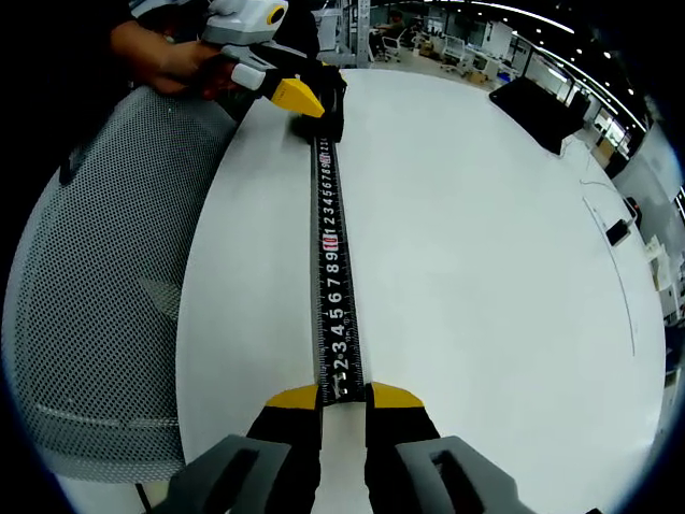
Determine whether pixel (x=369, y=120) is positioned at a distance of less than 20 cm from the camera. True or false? False.
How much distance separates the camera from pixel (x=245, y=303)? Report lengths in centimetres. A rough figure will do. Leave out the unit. 15
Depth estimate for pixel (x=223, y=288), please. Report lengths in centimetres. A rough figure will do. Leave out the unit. 15
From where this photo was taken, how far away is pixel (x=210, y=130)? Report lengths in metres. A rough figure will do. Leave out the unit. 0.25
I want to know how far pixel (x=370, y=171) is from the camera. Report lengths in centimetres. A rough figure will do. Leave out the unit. 21
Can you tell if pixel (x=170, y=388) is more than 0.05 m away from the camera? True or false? True.
